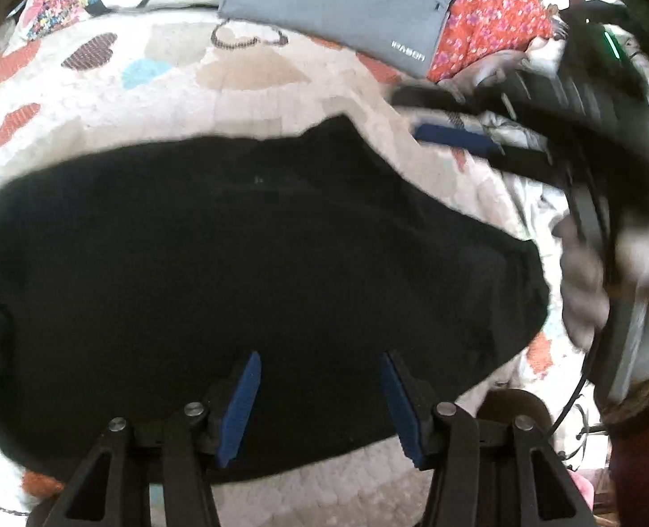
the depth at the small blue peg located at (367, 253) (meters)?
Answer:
Small blue peg not found.
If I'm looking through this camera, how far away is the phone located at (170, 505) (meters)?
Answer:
Can't see any phone.
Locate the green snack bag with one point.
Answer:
No green snack bag in this image.
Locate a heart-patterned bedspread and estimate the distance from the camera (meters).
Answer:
(241, 89), 0.207 meters
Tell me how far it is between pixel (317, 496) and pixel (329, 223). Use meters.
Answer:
0.175
